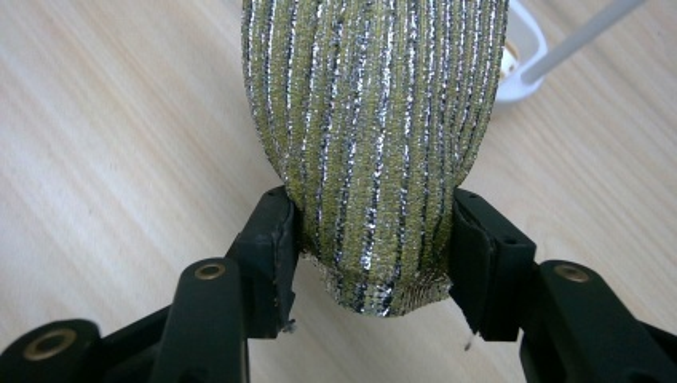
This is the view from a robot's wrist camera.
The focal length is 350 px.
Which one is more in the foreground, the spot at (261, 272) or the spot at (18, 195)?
spot at (261, 272)
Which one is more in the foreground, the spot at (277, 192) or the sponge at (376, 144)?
sponge at (376, 144)
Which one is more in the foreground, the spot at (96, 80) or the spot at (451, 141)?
spot at (451, 141)
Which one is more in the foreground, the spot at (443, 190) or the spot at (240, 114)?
spot at (443, 190)
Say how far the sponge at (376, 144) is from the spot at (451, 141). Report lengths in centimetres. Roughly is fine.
2
